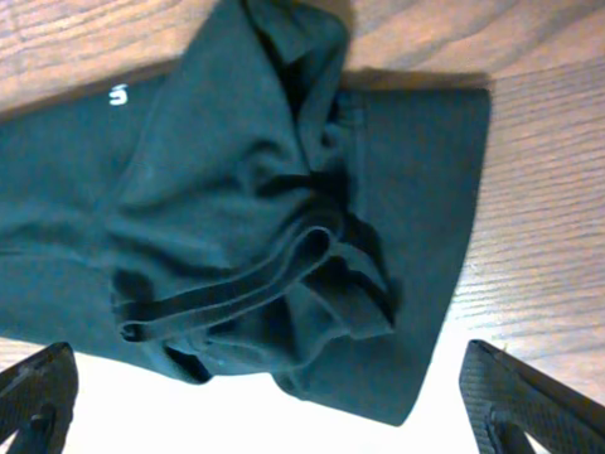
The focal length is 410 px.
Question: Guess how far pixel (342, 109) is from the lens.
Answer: About 21.8 centimeters from the camera.

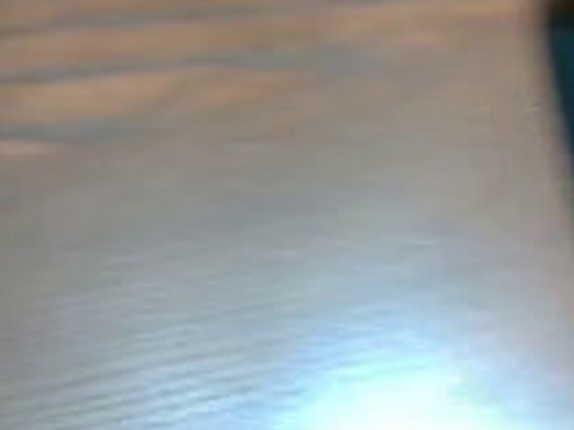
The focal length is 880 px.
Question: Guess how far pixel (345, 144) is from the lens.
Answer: About 28.7 centimeters from the camera.

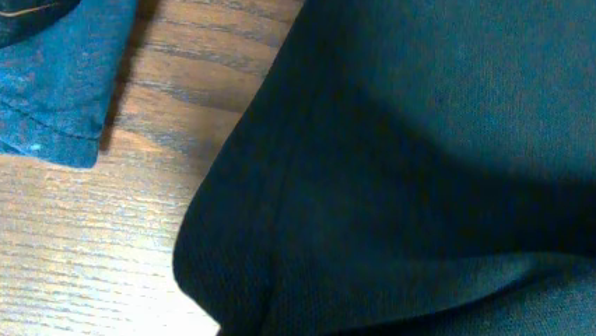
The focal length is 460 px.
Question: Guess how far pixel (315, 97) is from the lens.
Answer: About 17.5 centimeters from the camera.

